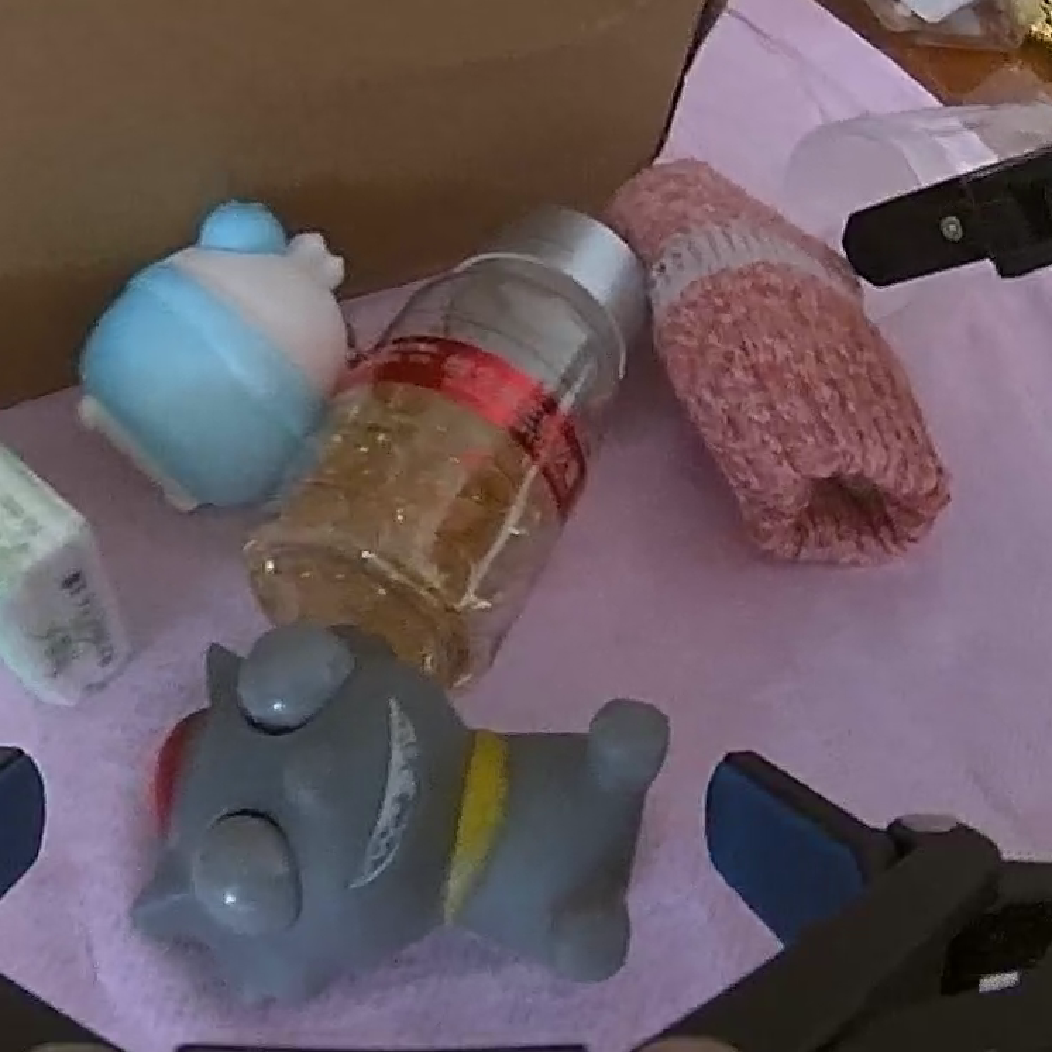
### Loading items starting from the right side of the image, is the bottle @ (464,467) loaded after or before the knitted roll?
after

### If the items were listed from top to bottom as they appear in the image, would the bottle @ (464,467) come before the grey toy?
yes

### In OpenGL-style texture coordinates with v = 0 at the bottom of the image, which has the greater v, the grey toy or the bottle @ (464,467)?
the bottle

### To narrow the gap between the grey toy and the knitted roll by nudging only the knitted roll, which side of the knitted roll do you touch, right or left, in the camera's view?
right

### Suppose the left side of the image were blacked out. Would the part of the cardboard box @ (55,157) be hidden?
yes

